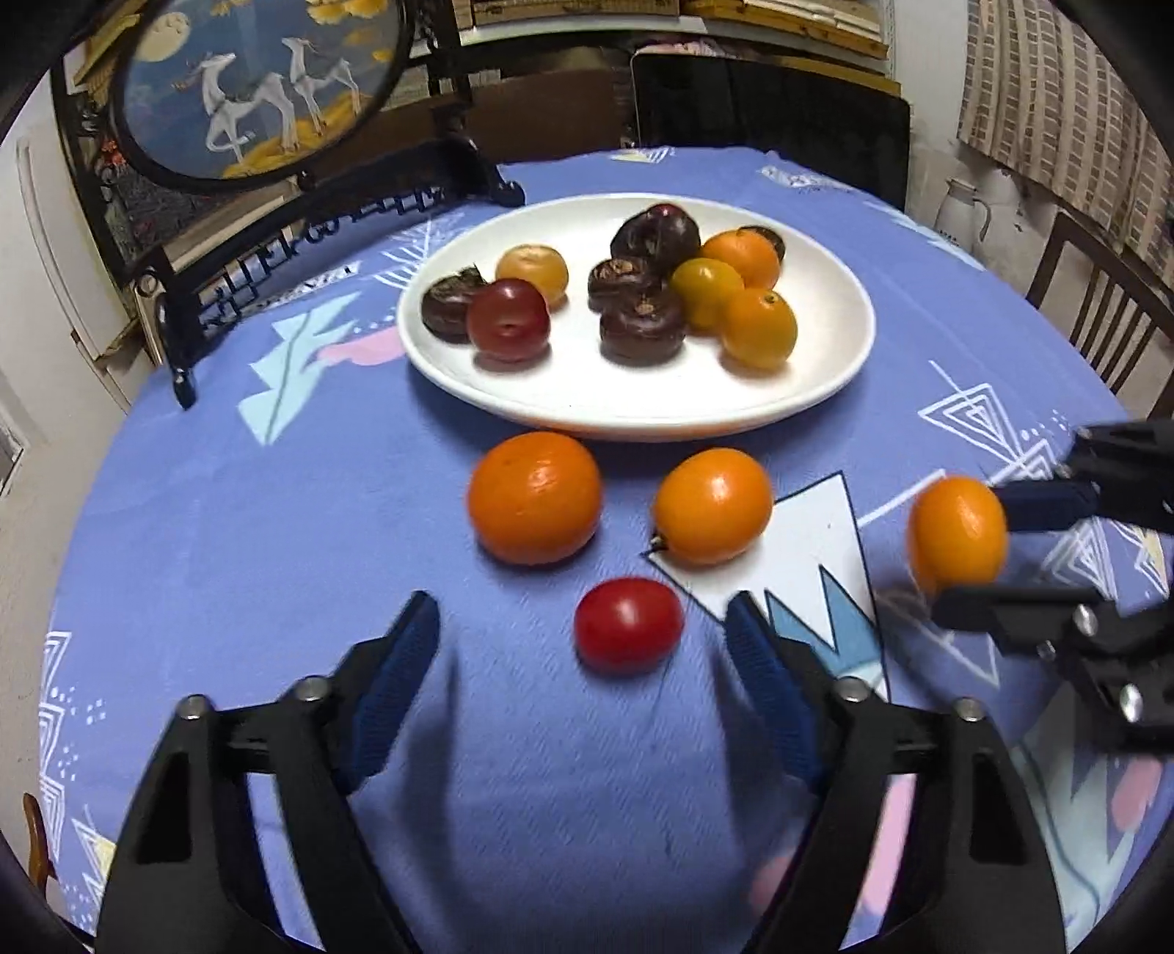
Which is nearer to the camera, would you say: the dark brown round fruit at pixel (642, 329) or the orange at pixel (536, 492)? the orange
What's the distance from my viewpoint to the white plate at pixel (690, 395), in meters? 0.189 meters
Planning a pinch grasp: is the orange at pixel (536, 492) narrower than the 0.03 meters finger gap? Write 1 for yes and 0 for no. 0
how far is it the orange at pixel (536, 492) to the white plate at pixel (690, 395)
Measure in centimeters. 9.2 centimeters
